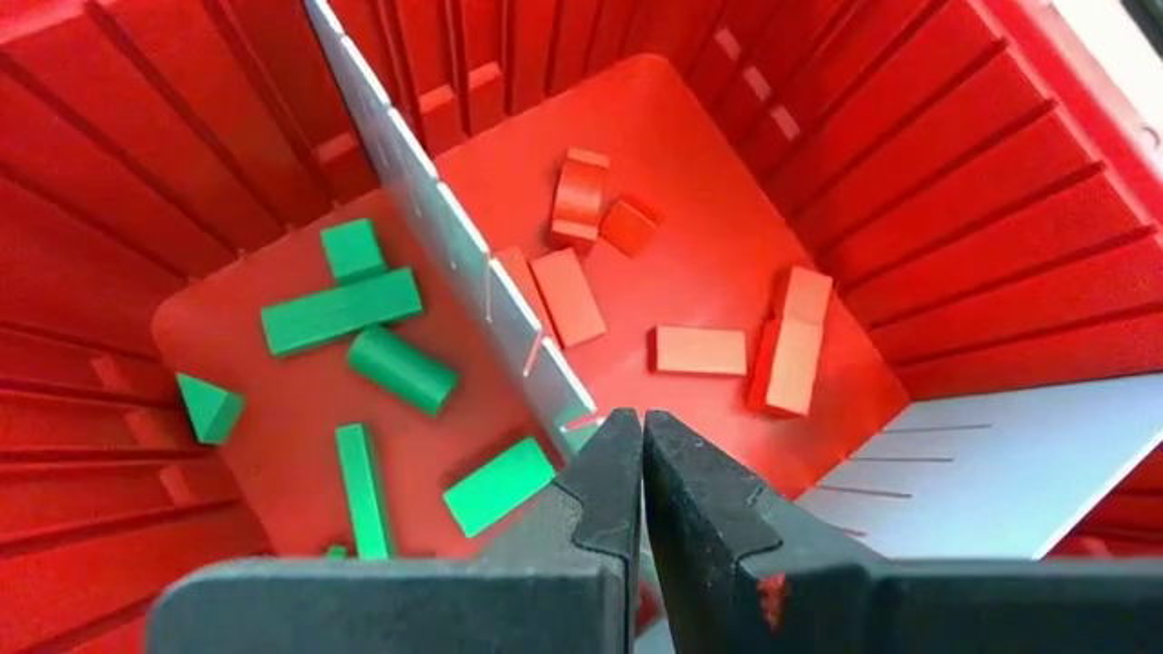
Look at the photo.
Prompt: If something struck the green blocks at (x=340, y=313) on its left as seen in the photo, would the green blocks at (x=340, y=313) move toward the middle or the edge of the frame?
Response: the middle

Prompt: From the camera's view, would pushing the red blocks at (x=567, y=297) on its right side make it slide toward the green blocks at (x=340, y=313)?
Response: yes

